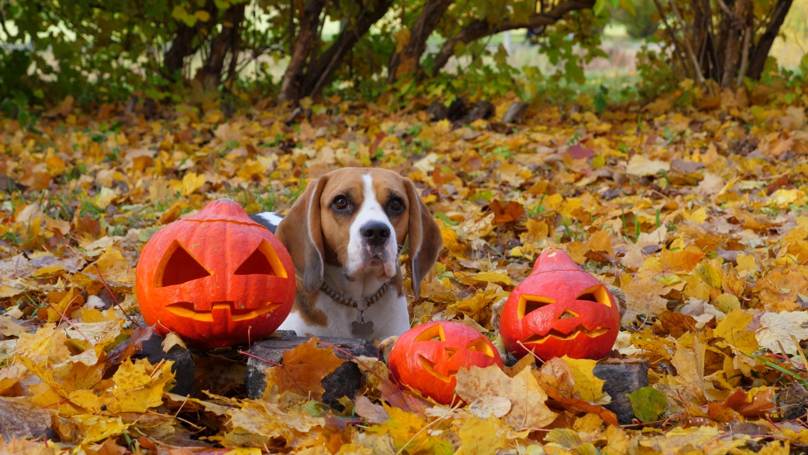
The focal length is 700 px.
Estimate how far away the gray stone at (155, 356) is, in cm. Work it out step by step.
Opposite edges: (143, 341), (195, 395)
True size ≈ 21.3 cm
Size in the image = sqrt((195 - 143)^2 + (395 - 341)^2) = 75 px
Depth = focal length * true size / size in the image = 700 * 21.3 / 75 = 198.8 cm
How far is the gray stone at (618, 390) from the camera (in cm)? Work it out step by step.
Opposite edges: (620, 362), (621, 424)
True size ≈ 17.0 cm
Size in the image = sqrt((621 - 620)^2 + (424 - 362)^2) = 62 px
Depth = focal length * true size / size in the image = 700 * 17.0 / 62 = 191.9 cm
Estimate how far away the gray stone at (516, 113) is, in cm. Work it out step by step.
Opposite edges: (520, 101), (509, 123)
True size ≈ 27.4 cm
Size in the image = sqrt((520 - 509)^2 + (123 - 101)^2) = 25 px
Depth = focal length * true size / size in the image = 700 * 27.4 / 25 = 767.2 cm
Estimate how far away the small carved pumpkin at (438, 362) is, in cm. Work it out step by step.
Opposite edges: (401, 384), (478, 331)
True size ≈ 26.2 cm
Size in the image = sqrt((478 - 401)^2 + (384 - 331)^2) = 93 px
Depth = focal length * true size / size in the image = 700 * 26.2 / 93 = 197.2 cm
